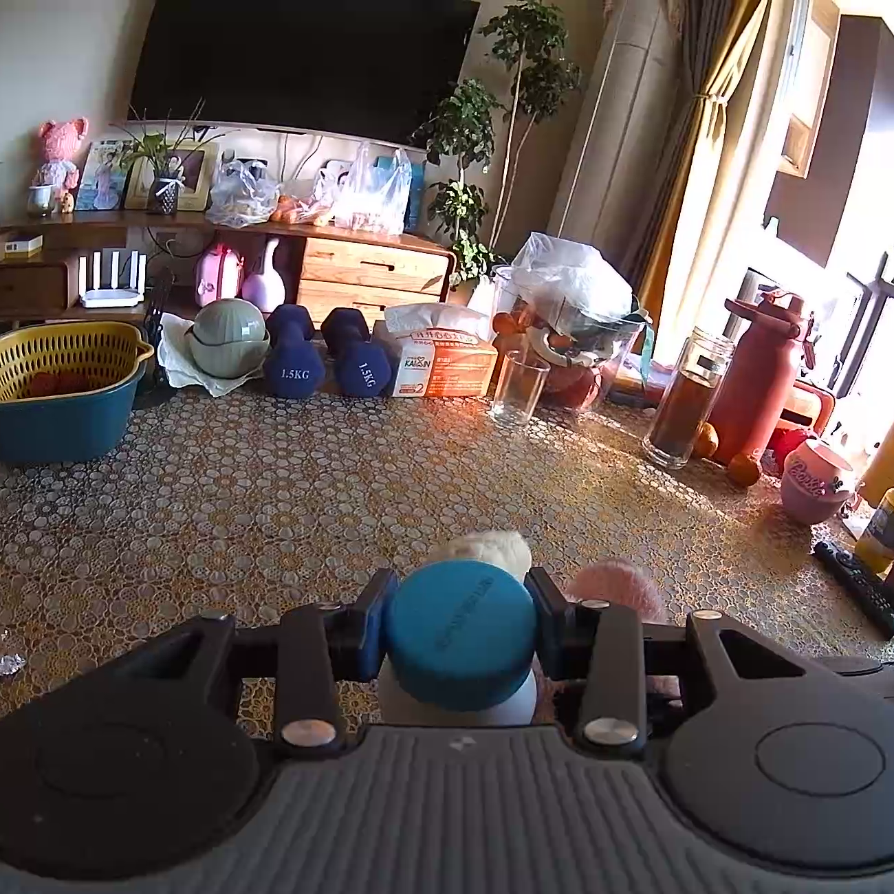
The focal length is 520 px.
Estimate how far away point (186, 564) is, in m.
0.300
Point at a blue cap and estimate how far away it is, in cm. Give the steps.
Position in the image: (458, 632)
Endpoints: (386, 636), (535, 636)
Span in the image = 535 − 386 = 149 px
Real span ≈ 3.5 cm
Distance = focal length × real span / span in the image = 520 × 3.5 / 149 = 12.2 cm
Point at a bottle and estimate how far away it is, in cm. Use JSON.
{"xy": [458, 701], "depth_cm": 11.0}
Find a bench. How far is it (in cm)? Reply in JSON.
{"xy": [258, 496], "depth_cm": 37.9}
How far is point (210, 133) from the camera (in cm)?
144.3
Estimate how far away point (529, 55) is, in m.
1.417
